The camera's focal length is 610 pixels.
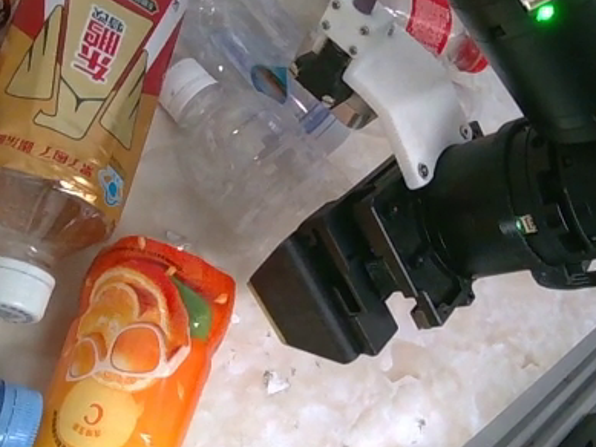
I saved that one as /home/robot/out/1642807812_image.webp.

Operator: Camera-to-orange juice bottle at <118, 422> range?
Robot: 21.1 cm.
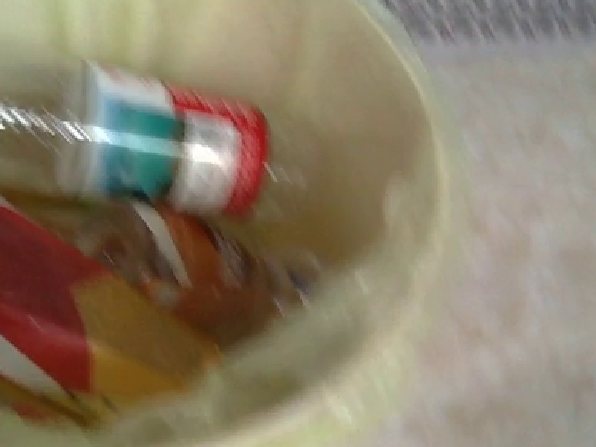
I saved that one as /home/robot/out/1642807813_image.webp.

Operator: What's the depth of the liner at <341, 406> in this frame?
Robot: 18.4 cm.
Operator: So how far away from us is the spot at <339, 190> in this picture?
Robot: 33.9 cm.
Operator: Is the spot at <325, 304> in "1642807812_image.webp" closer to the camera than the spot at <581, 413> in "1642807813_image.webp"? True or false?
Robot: True.
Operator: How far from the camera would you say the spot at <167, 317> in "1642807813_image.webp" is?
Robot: 25.4 cm.
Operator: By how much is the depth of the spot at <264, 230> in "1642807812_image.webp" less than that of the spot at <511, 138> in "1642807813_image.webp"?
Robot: 35.1 cm.
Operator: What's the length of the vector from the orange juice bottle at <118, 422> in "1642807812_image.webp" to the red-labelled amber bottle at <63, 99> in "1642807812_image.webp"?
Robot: 12.2 cm.
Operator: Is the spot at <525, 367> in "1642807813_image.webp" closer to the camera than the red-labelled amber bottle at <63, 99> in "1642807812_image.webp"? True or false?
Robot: False.
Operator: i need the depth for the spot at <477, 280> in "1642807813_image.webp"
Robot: 59.1 cm.
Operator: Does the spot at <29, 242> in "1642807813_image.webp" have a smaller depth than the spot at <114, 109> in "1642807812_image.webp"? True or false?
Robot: True.
